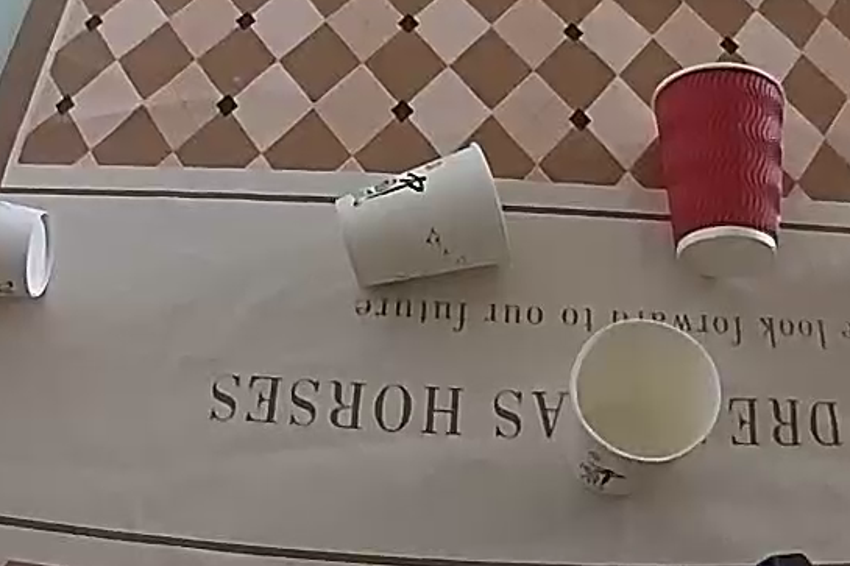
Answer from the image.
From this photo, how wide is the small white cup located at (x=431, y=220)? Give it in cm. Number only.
6.2

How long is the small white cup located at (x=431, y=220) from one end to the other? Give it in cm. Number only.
9.1

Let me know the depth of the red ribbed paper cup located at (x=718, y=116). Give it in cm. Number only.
54.6

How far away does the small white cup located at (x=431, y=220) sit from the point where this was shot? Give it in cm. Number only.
54.2

